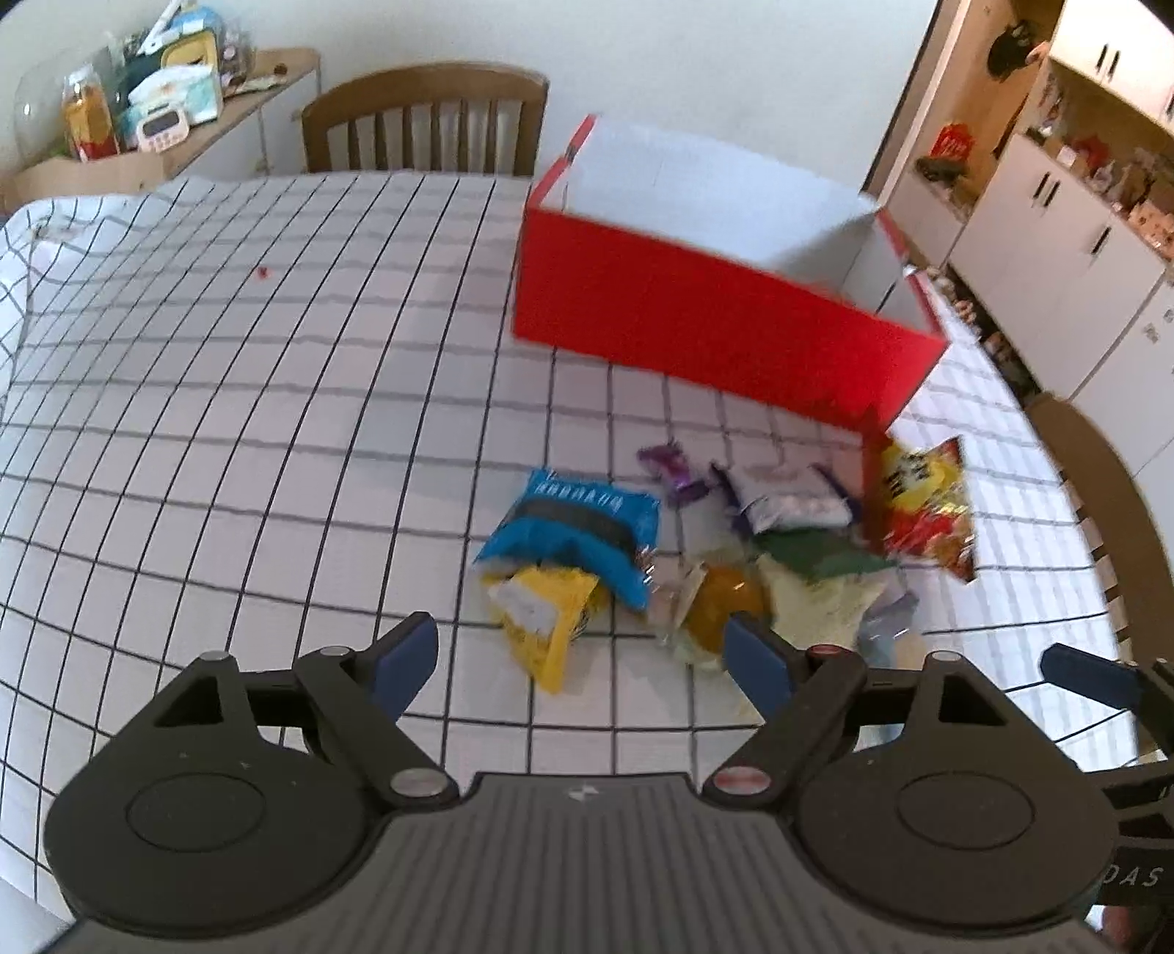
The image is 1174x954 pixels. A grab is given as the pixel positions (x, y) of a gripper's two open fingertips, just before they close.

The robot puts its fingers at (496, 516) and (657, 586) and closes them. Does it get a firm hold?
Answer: Yes

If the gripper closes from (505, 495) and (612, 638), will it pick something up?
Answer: Yes

